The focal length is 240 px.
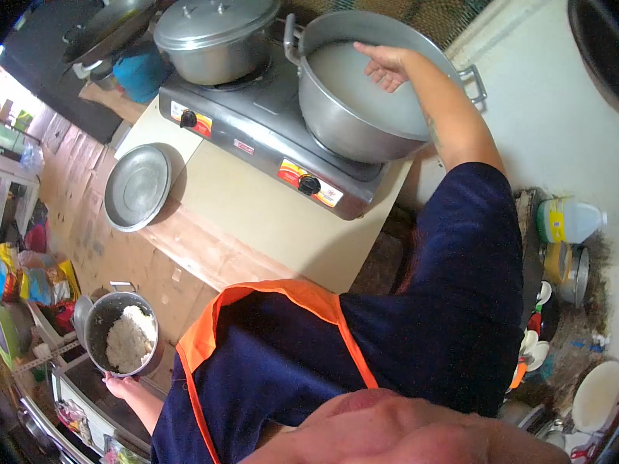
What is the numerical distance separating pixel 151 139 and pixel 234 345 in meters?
0.689

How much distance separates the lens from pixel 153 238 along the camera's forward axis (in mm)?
603

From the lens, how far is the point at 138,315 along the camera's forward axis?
59.9 cm

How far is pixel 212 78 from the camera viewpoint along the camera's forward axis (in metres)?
0.458

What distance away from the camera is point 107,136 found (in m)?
1.050

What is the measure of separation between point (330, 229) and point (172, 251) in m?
0.452

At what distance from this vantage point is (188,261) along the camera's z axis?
0.599 meters

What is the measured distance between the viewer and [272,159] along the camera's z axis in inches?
22.61

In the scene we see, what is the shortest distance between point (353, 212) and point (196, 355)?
1.584ft

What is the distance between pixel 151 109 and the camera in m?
0.582

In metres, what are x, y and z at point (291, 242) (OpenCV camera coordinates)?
(-0.048, 0.027, 0.627)

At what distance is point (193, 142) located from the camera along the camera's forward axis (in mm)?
615

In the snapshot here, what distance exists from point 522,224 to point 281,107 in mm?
790

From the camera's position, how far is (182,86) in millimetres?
518

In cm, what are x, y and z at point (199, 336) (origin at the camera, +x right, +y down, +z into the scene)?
(-14.3, 13.4, 26.4)

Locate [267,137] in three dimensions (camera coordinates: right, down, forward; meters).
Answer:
(-0.102, -0.229, 0.542)
